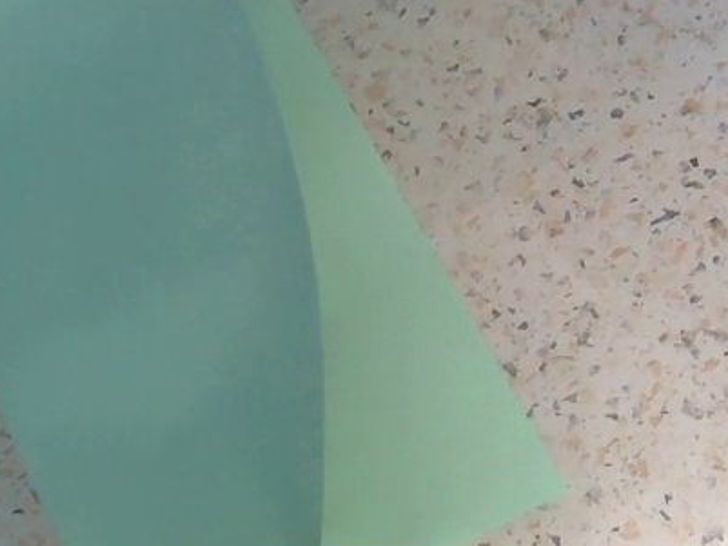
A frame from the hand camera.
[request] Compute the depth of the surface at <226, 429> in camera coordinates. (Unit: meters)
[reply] approx. 0.142 meters
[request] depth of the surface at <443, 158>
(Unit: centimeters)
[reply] approx. 14.8 centimeters
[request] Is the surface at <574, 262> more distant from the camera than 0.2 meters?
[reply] no
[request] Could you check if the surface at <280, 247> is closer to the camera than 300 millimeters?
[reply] yes
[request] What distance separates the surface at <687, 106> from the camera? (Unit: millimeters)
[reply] approx. 146 millimeters
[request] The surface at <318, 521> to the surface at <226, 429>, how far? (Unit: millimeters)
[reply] approx. 27 millimeters
